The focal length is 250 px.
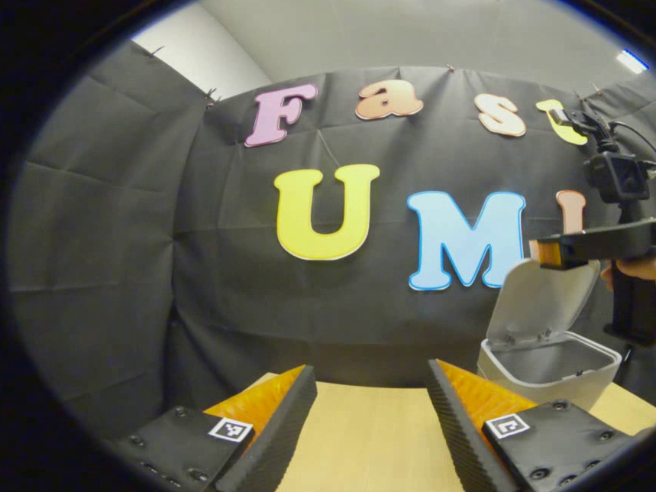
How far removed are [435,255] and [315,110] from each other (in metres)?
0.834

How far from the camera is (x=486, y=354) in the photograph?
33.3 centimetres

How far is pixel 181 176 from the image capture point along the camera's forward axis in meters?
1.004

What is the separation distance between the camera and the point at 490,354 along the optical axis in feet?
1.049

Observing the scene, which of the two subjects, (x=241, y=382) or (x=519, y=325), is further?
(x=241, y=382)

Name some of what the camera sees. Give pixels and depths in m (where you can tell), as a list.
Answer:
- white desktop bin (543, 374): 0.295 m
- wooden table (369, 443)

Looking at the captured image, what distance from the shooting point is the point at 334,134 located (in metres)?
0.861

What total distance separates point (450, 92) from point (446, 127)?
252 millimetres

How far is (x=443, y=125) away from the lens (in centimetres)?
74.4

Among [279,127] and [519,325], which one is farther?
[279,127]

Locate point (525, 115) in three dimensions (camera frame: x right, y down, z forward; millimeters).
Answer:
(805, -672, 644)

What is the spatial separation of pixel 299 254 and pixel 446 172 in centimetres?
58.6

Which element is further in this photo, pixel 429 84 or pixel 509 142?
pixel 429 84

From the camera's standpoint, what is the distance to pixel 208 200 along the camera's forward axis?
938 mm

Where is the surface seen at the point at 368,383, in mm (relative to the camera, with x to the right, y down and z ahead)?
(120, 538, 709)

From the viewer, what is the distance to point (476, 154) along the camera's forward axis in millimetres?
699

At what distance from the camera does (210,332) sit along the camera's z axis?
34.79 inches

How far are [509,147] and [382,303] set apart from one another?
810 mm
